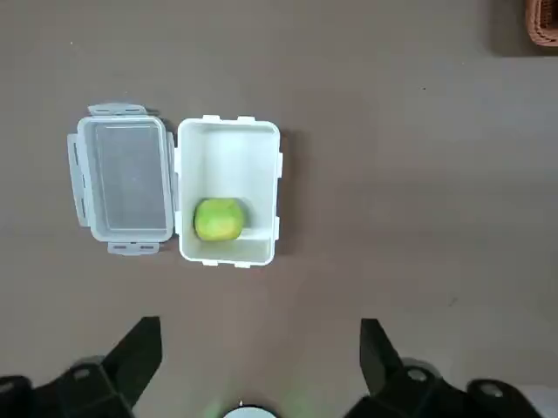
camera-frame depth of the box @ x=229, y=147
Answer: 59.1 cm
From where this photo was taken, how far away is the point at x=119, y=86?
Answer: 58.1 cm
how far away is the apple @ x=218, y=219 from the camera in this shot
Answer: 53.8 cm
